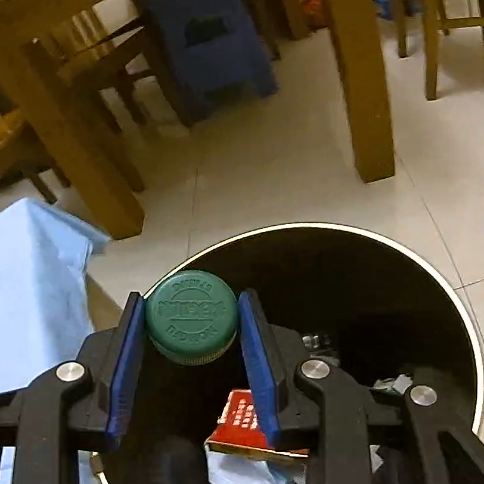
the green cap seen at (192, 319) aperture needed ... 1 in
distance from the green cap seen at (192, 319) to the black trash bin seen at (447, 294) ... 7 in
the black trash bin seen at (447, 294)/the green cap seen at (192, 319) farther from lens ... the black trash bin
